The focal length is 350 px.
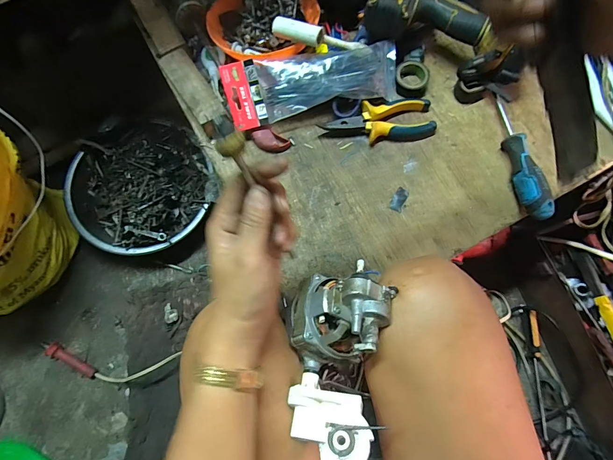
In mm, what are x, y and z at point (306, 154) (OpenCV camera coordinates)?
(0, -103, 478)

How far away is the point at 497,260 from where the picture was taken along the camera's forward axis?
2.484 ft

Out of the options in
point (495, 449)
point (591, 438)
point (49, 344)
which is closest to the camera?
point (495, 449)

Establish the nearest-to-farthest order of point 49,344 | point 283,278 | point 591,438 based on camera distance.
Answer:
point 283,278 → point 591,438 → point 49,344

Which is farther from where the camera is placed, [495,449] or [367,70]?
[367,70]

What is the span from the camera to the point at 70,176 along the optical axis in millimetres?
740

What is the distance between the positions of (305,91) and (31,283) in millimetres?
638

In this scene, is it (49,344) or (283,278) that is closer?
(283,278)

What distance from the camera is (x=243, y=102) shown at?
1.494 ft

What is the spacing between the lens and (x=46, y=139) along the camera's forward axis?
76.8cm

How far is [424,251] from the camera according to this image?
442 mm

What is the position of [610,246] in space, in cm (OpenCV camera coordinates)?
(54.8, 2.9, 63.2)

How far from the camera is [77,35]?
665 mm

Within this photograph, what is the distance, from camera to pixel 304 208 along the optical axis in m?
0.46

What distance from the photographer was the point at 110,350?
29.04 inches

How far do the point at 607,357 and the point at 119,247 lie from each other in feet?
3.00

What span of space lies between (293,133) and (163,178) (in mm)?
330

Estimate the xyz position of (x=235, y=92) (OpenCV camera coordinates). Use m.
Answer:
(-0.092, -0.176, 0.452)

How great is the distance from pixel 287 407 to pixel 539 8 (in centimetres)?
34.0

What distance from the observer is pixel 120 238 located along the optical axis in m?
0.70

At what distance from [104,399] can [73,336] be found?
0.15m

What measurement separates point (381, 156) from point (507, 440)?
0.34 metres

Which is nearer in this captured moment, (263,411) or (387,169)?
(263,411)
